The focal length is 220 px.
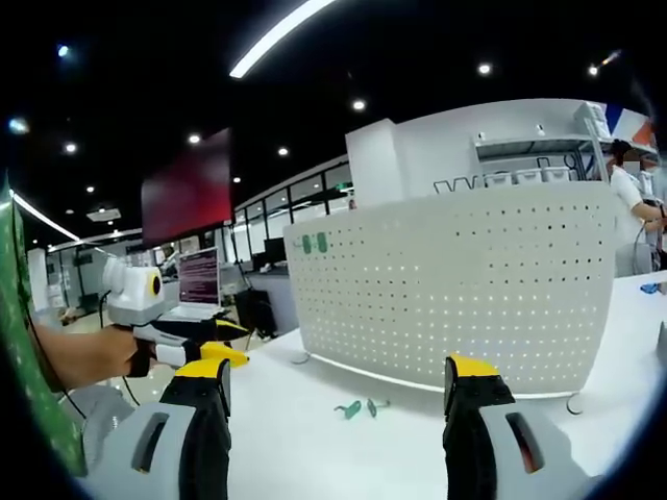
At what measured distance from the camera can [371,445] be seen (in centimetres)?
25.2

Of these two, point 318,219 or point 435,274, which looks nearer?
point 435,274

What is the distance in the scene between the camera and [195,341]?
0.610 ft

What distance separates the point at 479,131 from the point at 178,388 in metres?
3.059

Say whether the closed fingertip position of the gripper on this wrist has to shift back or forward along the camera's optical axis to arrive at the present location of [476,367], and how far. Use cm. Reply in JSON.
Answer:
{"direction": "back", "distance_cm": 5.3}

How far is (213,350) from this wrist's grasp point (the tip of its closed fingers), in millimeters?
156

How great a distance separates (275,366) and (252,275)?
2439 mm

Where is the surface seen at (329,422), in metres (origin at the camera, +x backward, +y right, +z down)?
(-0.320, -0.014, 0.301)

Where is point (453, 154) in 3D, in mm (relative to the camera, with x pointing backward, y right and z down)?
(-2234, 1438, -1277)

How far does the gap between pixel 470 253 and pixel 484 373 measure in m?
0.271

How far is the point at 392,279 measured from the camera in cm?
38.9

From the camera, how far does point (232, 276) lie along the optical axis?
15.055 ft

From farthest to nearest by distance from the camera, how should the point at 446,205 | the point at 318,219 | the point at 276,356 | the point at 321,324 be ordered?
the point at 276,356 > the point at 321,324 > the point at 318,219 > the point at 446,205

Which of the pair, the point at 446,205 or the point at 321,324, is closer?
the point at 446,205

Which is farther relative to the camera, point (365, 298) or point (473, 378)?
point (365, 298)

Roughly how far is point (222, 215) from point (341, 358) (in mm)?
563

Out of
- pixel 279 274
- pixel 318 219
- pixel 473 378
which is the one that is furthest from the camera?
pixel 279 274

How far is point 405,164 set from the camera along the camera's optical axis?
2638 millimetres

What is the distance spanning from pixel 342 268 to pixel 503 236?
0.315 meters

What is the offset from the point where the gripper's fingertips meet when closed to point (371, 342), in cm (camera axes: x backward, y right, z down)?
(-31.4, 6.1, 12.5)

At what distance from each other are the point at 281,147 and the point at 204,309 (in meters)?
3.435

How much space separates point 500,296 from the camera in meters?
0.267

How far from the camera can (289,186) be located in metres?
4.792

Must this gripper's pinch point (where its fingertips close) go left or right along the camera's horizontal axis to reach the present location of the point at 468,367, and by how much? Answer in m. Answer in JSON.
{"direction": "right", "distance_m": 0.047}

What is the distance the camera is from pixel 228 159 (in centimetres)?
61.8

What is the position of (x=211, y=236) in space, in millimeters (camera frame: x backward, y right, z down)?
(-2919, -1903, -314)

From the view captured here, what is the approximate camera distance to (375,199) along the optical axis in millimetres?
2735
